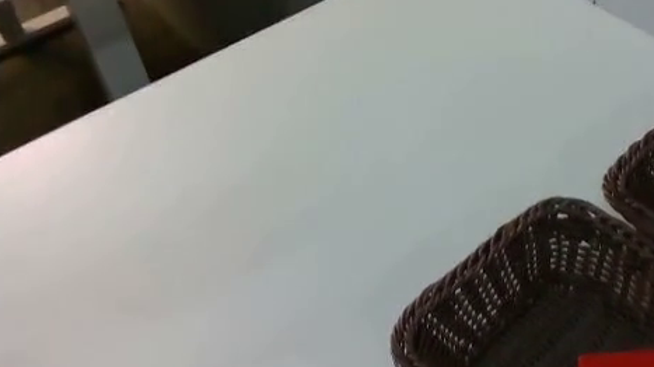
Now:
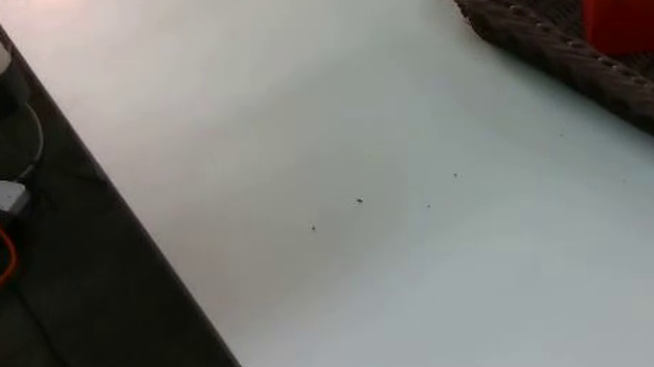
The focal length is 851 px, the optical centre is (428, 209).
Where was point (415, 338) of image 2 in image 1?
out of view
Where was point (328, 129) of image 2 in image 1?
out of view
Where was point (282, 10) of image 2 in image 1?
[252, 365]
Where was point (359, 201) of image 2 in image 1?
out of view
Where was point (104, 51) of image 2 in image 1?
out of view
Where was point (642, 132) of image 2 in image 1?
out of view
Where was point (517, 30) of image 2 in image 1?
out of view
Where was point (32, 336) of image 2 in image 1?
out of view
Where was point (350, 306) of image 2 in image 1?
out of view
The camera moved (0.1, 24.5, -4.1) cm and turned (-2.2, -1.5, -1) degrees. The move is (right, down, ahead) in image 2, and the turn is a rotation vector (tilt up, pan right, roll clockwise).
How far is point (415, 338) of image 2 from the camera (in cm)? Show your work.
Same point in image 1: out of view, so can't triangulate
Depth ≈ 46.1 cm
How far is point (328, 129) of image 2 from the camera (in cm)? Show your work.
Same point in image 1: out of view, so can't triangulate
Depth ≈ 57.8 cm
